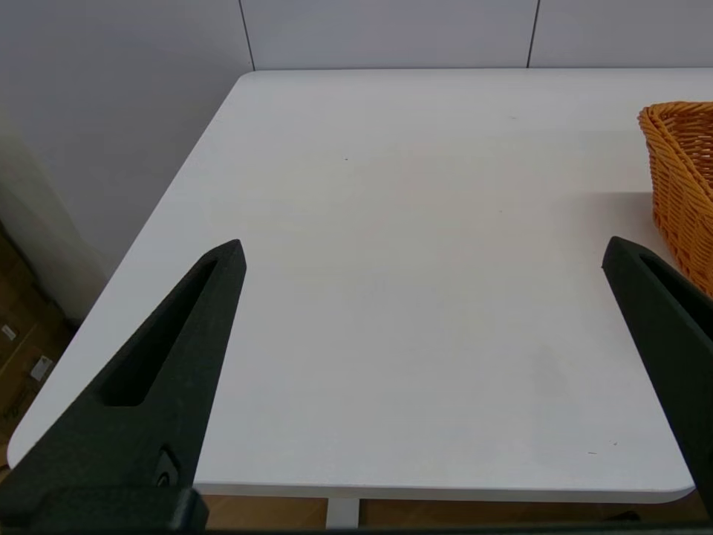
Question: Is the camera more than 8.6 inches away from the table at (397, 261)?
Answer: Yes

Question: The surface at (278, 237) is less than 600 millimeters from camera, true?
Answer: Yes

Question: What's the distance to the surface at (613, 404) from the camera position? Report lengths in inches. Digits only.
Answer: 11.4

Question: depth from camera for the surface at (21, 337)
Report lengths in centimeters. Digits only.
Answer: 110.5

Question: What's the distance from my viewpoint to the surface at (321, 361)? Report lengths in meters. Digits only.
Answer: 0.330

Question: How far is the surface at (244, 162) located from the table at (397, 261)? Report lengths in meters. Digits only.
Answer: 0.225

